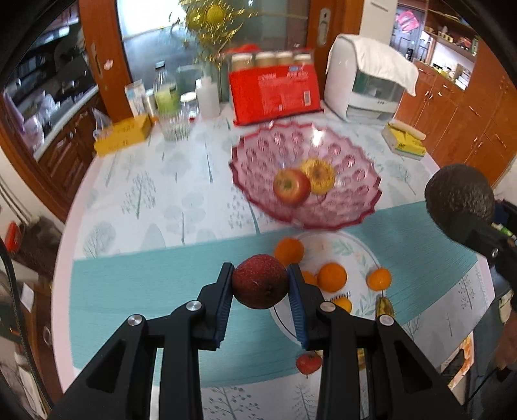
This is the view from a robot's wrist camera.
Depth of the pink bowl from the viewer?
A: 395 mm B: 651 mm
A

Check whether the width of the red apple at [291, 184] is under 200 mm.
A: Yes B: No
A

Estimate depth: the yellow fruit at [379, 280].
A: 114 mm B: 249 mm C: 1199 mm D: 547 mm
B

